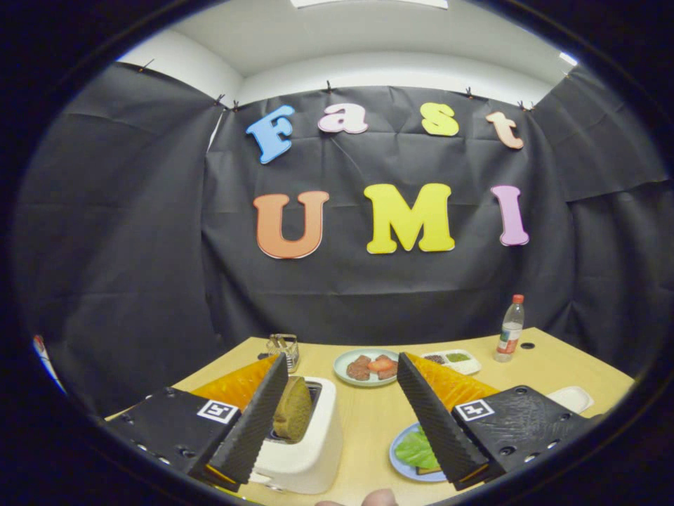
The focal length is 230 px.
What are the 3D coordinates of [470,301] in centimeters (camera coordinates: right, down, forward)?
(54.8, 22.8, 79.9)

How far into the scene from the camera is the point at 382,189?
878 millimetres

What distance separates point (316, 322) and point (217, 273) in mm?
499

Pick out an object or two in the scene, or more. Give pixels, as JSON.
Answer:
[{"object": "brown toasted bread slice", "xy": [292, 408]}, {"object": "white plastic toaster", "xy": [307, 439]}, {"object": "blue round plate", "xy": [400, 464]}, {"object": "pale wooden table", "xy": [545, 362]}]

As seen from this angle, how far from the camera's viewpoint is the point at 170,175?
690 mm

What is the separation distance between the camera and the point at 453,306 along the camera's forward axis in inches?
31.85

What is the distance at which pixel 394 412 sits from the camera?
1.128ft

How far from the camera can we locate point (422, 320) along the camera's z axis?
82.6 cm

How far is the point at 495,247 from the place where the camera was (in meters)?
0.786

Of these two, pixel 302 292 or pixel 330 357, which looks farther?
pixel 302 292

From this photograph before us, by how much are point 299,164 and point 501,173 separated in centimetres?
94.4

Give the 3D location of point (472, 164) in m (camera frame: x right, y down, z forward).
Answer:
(0.607, -0.464, 0.812)

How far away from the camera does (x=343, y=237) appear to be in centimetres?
89.5

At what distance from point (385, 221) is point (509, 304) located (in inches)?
28.26

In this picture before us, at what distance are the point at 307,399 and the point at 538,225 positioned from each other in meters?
1.166

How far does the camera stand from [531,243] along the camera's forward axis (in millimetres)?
746

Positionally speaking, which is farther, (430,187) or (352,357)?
(430,187)
